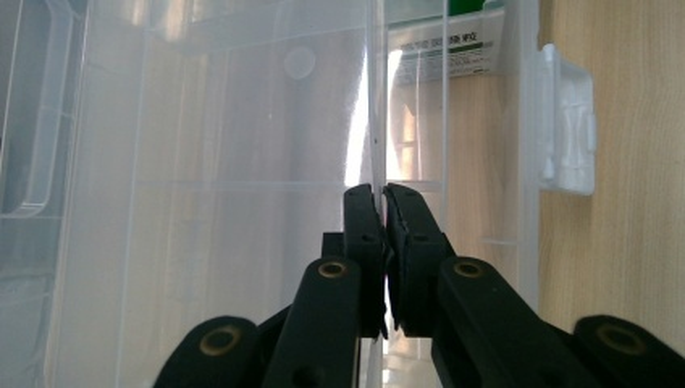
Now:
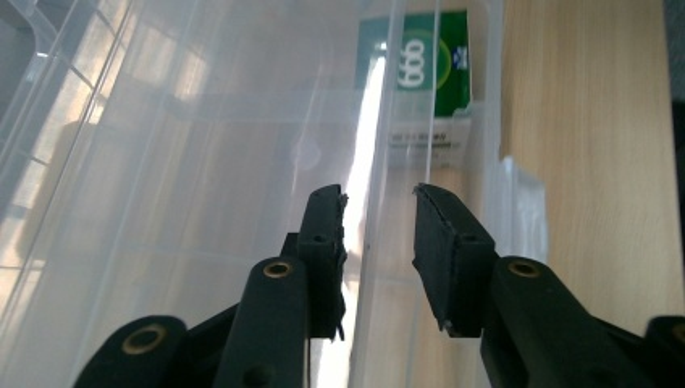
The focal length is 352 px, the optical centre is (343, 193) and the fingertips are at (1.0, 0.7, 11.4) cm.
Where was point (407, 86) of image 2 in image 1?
out of view
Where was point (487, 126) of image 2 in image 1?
[522, 15]
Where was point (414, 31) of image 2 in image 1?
out of view
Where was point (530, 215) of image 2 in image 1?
[576, 111]
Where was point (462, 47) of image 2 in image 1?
out of view
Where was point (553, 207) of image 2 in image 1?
[602, 99]
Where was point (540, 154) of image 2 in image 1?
[587, 42]
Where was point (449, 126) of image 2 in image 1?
[479, 22]
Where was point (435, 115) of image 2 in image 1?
[451, 14]
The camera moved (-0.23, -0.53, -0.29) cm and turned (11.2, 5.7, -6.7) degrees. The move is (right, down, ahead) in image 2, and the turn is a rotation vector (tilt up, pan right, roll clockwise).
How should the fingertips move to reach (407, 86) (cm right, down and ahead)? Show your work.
Same point in image 1: out of view, so can't triangulate
Depth by eye ≈ 22.8 cm
Right of the camera = (x - centre x) * depth / focal length = (407 - 343) * 22.8 / 352 = 4.1 cm
Down from the camera = (y - centre y) * depth / focal length = (86 - 193) * 22.8 / 352 = -6.9 cm
From the fingertips = (right, down, depth) - fingertips = (4.1, -6.9, 22.8) - (1.0, 0.7, 11.4) = (3.1, -7.6, 11.4) cm
Would closing now pinch that exact spot? no
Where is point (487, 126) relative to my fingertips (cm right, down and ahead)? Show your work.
Same point in image 1: (522, 15)
Lens distortion: small
With the camera's turn undone = (522, 15) rotated by (-11.2, -5.7, 6.7) degrees = (483, 117)
Parallax in y = 117 - 126 = -9 px, too small to triangulate
Depth by eye ≈ 19.5 cm
Right of the camera = (x - centre x) * depth / focal length = (487 - 343) * 19.5 / 352 = 8.0 cm
Down from the camera = (y - centre y) * depth / focal length = (126 - 193) * 19.5 / 352 = -3.7 cm
From the fingertips = (right, down, depth) - fingertips = (8.0, -3.7, 19.5) - (1.0, 0.7, 11.4) = (7.0, -4.4, 8.1) cm
Would closing now pinch that exact spot? no
